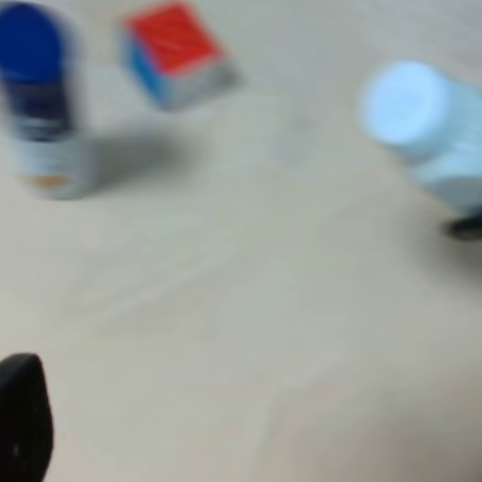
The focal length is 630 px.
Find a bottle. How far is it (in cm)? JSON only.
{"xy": [476, 147], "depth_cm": 31.8}
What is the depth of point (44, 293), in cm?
44.6
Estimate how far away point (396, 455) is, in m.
0.439
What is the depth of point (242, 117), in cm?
52.4
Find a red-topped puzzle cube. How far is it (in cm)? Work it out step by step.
Location: (179, 64)
Endpoints: (139, 77), (206, 31)
Span in pixels = sqrt((206 - 139)^2 + (77 - 31)^2) = 81 px
True span ≈ 6.3 cm
Distance = focal length * true span / span in pixels = 630 * 6.3 / 81 = 49.0 cm
